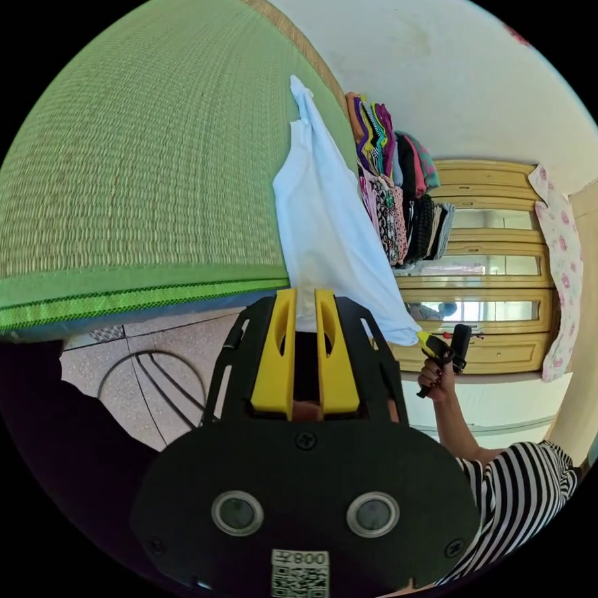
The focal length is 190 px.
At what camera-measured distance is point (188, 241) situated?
13.7 centimetres

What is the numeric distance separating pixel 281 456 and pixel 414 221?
134.0 cm

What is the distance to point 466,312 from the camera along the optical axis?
4.031 ft

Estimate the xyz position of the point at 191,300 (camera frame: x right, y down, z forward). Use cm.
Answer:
(-8.7, 0.1, 14.0)

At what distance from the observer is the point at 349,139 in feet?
1.99

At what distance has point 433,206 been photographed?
967 mm

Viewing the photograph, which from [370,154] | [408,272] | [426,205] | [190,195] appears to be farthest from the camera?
[408,272]

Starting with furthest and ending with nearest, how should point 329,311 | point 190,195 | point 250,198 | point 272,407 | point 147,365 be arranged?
1. point 147,365
2. point 250,198
3. point 190,195
4. point 329,311
5. point 272,407

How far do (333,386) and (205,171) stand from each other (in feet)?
0.66

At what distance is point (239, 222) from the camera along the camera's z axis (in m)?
0.18

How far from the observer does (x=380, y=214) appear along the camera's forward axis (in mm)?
694

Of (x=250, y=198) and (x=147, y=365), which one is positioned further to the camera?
(x=147, y=365)

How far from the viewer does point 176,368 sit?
62.1 cm

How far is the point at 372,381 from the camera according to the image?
67 mm

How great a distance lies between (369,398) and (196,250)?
0.517ft

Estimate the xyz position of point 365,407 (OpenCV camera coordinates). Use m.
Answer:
(0.024, 0.039, 0.060)

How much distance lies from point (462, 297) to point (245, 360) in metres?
1.79

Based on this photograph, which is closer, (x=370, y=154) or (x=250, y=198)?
(x=250, y=198)

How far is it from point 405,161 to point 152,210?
1.44 meters

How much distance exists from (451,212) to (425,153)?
444mm

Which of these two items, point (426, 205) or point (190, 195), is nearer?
point (190, 195)

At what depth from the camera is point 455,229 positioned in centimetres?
117.5

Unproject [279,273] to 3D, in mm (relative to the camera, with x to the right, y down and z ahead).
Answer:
(-25, -32, 238)
